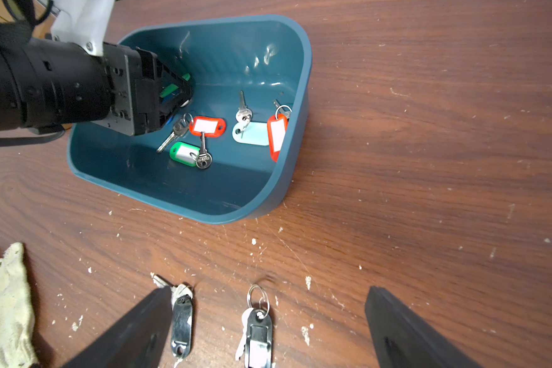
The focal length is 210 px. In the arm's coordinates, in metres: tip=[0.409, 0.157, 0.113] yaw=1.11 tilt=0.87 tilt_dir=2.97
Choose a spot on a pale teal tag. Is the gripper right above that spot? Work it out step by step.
Pale teal tag: pixel (251, 133)
Spot straight below the gripper: (296, 284)
Offset right in the picture ≈ -0.039 m
Offset up in the picture ≈ 0.140 m
Picture right, in the arm's axes = (cos(yaw), sin(yaw)) = (cos(1.11), sin(1.11)) = (0.445, 0.896)
Picture up, in the arm's axes = (-sin(yaw), cos(yaw)) = (-0.896, 0.445)
Move = offset right * picture right + offset up * picture up = -0.039 * (0.445, 0.896) + 0.140 * (-0.896, 0.445) = (-0.143, 0.027) m
Target = tip + move = (0.409, 0.157) + (-0.143, 0.027) = (0.266, 0.184) m
Distance to move = sqrt((-0.143)^2 + 0.027^2) = 0.146 m
Lined up (within 0.02 m)? 0.146 >= 0.02, so no
